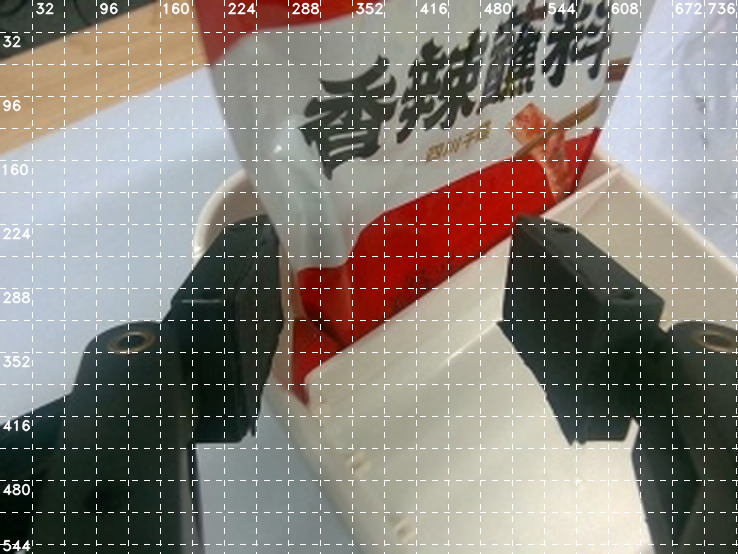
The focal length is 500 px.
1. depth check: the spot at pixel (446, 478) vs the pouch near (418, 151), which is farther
the spot at pixel (446, 478)
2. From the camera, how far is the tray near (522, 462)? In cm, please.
about 17.7 cm
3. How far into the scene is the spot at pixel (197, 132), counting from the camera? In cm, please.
about 24.8 cm
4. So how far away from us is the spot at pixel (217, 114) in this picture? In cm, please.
about 25.3 cm
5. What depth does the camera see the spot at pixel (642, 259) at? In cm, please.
about 18.3 cm
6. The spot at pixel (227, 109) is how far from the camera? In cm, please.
about 8.5 cm
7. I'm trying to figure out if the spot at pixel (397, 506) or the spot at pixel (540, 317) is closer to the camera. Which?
the spot at pixel (540, 317)
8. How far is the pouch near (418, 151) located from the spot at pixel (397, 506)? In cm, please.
about 11.7 cm
